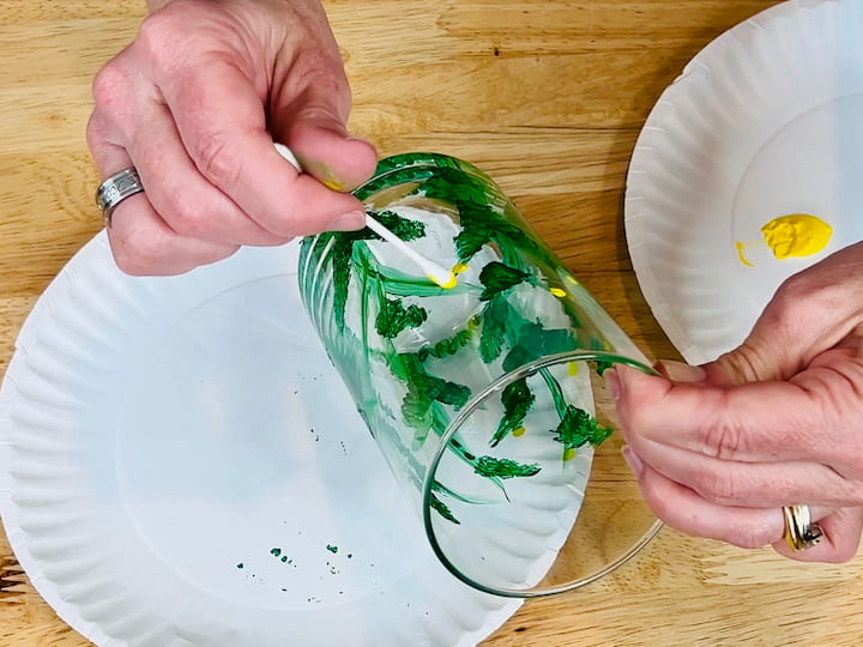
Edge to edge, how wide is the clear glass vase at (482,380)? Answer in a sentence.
Measured across, the clear glass vase at (482,380) comes to 8.8 centimetres.

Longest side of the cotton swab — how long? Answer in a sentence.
In real life, the cotton swab is about 7.5 centimetres long.

